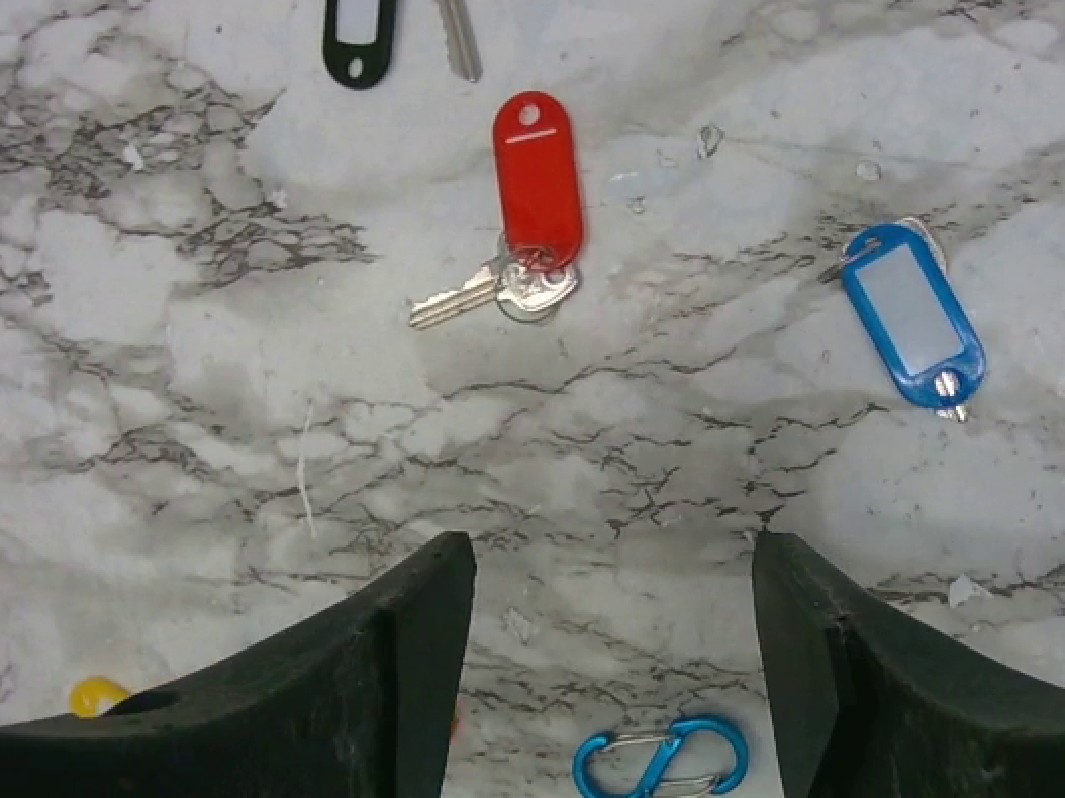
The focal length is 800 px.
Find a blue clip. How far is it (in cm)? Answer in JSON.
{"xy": [651, 788], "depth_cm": 22.3}
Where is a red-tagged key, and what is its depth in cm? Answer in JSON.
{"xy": [534, 128], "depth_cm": 21.6}
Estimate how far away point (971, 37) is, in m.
0.190
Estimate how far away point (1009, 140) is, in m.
0.190
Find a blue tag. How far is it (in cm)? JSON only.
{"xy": [920, 330], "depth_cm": 19.6}
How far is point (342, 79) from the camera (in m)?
0.228
